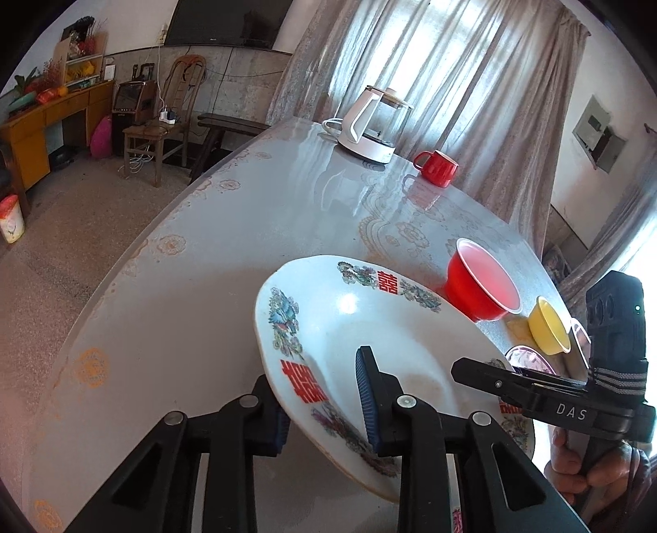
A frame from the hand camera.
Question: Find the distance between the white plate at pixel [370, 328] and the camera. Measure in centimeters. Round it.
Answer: approx. 18 cm

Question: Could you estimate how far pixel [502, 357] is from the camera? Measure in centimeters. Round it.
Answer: approx. 17 cm

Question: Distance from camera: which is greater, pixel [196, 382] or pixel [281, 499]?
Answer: pixel [196, 382]

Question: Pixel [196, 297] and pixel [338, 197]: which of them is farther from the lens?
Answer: pixel [338, 197]

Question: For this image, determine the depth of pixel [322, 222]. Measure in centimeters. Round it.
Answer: approx. 28 cm

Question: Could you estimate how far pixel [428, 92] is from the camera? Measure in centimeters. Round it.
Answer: approx. 120 cm

